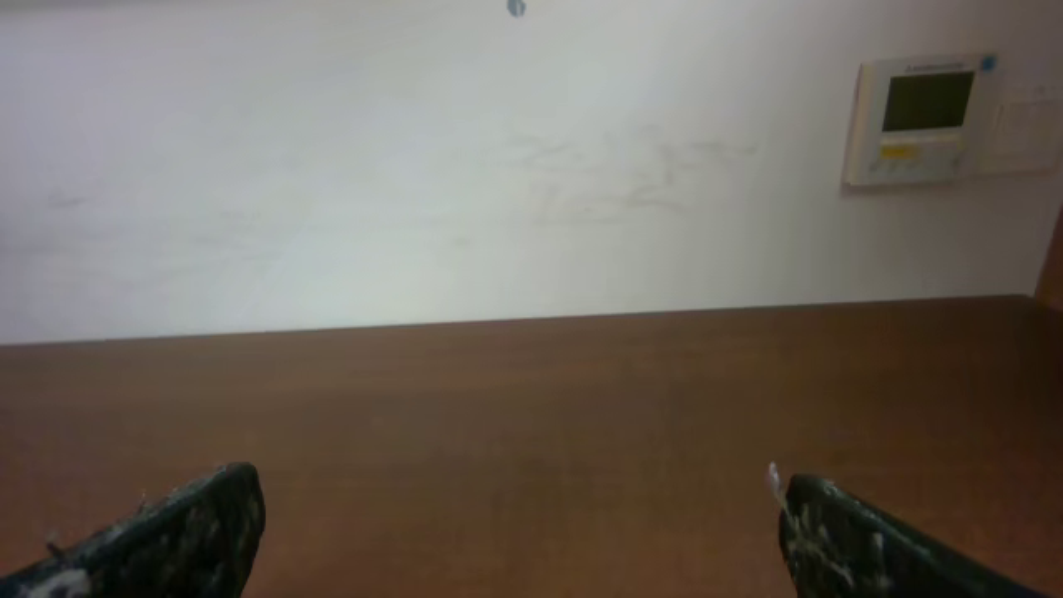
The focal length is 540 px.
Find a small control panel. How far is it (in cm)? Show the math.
Position in the image: (940, 117)
Opposite edges: (853, 122), (990, 117)
Size in pixels = √((990 - 853)² + (122 - 117)²) = 137 px
Actual size ≈ 13.7 cm
Depth = focal length · actual size / size in pixels = 540 · 13.7 / 137 = 54.0 cm
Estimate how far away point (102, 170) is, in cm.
59.7
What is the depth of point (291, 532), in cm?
35.9
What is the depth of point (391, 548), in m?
0.340
